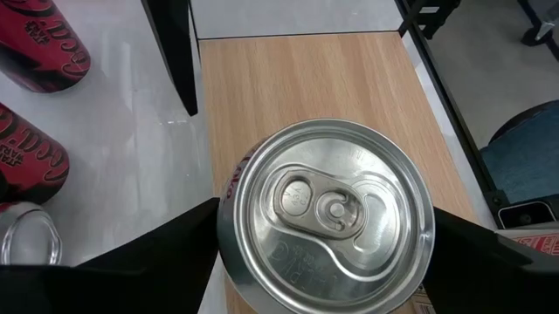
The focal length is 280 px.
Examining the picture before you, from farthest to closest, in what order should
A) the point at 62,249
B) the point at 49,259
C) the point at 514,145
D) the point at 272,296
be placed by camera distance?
1. the point at 514,145
2. the point at 62,249
3. the point at 49,259
4. the point at 272,296

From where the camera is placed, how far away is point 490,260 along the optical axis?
64 millimetres

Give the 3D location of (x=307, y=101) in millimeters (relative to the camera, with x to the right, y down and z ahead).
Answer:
(21, -49, 237)

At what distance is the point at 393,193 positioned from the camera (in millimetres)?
83

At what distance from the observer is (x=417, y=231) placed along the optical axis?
7.9cm

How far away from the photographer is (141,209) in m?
0.230

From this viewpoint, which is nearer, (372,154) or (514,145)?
(372,154)

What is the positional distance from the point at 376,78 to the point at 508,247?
0.696 feet

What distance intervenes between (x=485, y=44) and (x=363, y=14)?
5.207 feet

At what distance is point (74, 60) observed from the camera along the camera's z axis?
24.6cm

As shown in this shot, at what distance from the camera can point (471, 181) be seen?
10.87 inches

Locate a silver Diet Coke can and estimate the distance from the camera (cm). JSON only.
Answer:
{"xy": [327, 209], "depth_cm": 8.0}

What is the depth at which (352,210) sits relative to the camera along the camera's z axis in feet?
0.262

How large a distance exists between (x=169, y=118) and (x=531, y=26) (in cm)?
217.8

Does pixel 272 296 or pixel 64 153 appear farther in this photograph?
pixel 64 153

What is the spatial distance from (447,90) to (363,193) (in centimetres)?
30.1

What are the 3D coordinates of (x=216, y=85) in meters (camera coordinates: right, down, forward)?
(-0.054, -0.061, 0.232)

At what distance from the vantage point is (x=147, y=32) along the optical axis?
0.297 metres
